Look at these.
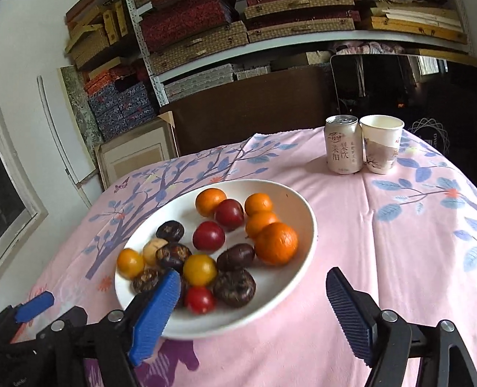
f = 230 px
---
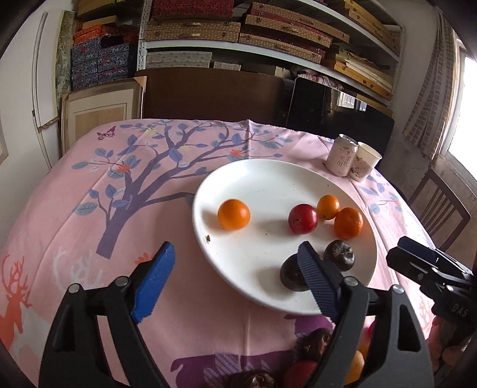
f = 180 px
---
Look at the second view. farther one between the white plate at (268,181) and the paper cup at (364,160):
paper cup
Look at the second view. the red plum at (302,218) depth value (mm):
213
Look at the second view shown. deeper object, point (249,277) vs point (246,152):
point (246,152)
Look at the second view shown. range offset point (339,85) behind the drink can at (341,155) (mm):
673
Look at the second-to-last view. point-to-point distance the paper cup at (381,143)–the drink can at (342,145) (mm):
64
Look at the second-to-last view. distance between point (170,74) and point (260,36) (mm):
514
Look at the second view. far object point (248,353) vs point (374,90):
point (374,90)
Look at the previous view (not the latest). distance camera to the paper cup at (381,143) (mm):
282
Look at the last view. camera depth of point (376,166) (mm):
1219
